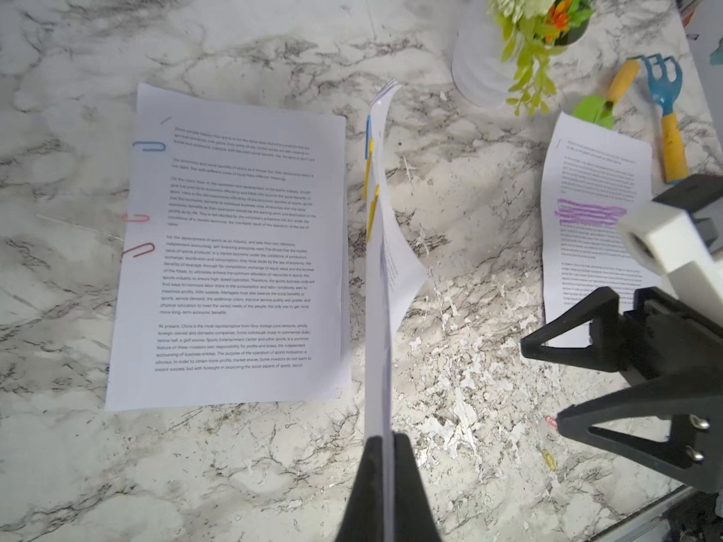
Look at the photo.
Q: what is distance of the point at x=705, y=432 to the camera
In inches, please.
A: Roughly 5.7 inches.
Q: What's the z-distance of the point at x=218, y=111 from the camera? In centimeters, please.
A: Roughly 34.9 centimeters.
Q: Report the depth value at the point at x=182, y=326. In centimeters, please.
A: Roughly 31.2 centimeters.
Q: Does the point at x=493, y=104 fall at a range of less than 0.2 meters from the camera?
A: No.
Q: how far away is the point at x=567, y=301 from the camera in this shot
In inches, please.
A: Roughly 15.6 inches.
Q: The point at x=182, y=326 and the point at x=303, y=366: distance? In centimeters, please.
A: Roughly 12.5 centimeters.
